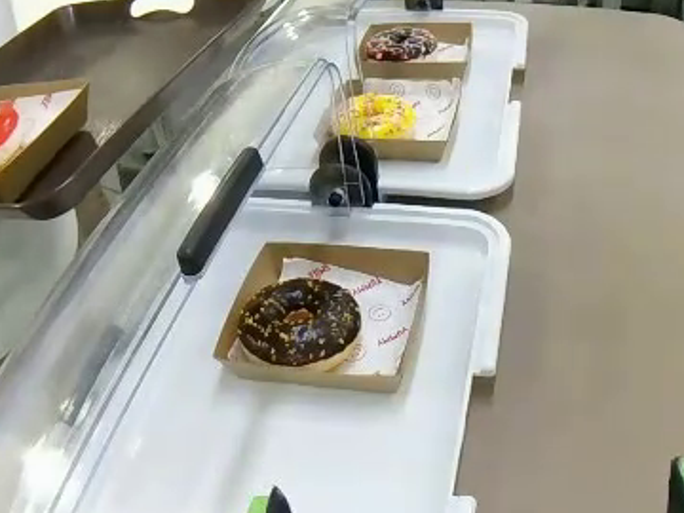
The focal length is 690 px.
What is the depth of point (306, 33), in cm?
53.8
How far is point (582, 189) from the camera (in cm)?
66.4
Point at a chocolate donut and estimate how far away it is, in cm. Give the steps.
Location: (299, 322)
Endpoints: (239, 315), (360, 330)
Size in pixels = √((360 - 239)² + (330 - 315)²) = 122 px
Real size ≈ 9.4 cm
Depth = focal length · real size / size in pixels = 690 · 9.4 / 122 = 53.2 cm
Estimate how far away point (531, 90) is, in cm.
81.6
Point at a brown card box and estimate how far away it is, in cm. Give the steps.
Location: (392, 265)
Endpoints: (232, 307), (421, 323)
Size in pixels = √((421 - 232)² + (323 - 307)²) = 190 px
Real size ≈ 14.9 cm
Depth = focal length · real size / size in pixels = 690 · 14.9 / 190 = 54.1 cm
